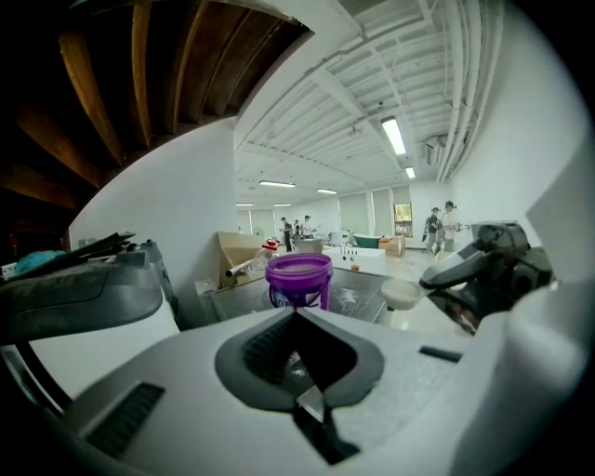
Question: In this picture, how far from the camera is the surface at [384, 178]?
Answer: 14.4 feet.

Question: What distance separates the surface at [422, 254] from the camera?
Answer: 12.2 feet.

Question: The surface at [257, 228] and the surface at [422, 254]: distance?
Answer: 19.3 feet.

